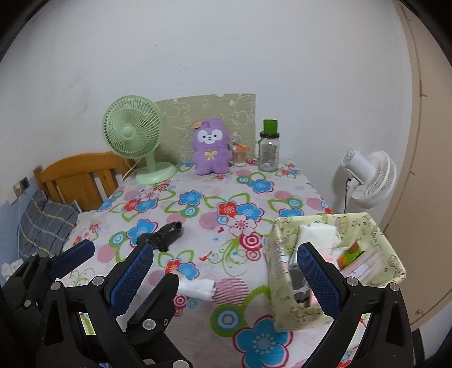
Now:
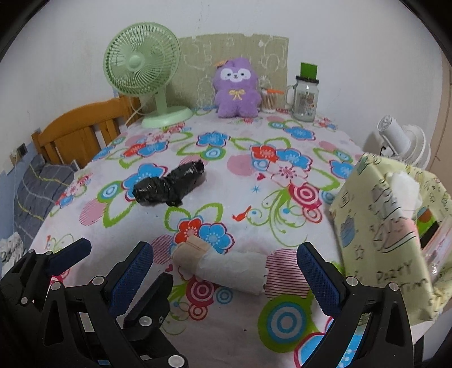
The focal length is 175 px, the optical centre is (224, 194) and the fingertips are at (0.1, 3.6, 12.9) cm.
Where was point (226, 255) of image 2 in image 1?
[193, 280]
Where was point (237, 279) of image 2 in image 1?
[199, 294]
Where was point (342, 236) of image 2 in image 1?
[269, 270]
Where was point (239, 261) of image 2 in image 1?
[199, 283]
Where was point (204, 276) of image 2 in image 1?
[181, 292]
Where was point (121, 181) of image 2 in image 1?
[125, 232]
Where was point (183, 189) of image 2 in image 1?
[168, 241]
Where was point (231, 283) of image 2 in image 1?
[195, 296]
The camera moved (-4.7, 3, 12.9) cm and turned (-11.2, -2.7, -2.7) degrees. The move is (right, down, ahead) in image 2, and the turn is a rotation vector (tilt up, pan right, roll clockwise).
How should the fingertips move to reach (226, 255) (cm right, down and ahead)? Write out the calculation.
Match in image 1: (193, 280)
Lens distortion: too large to triangulate
Estimated depth ≈ 15.4 cm
Right of the camera ≈ 0.2 cm
Down from the camera ≈ 5.6 cm
Offset = (right, down, depth) − fingertips = (0.2, 5.6, 15.4) − (0.1, 3.6, 12.9) = (0.1, 2.0, 2.5) cm
Between the fingers? no
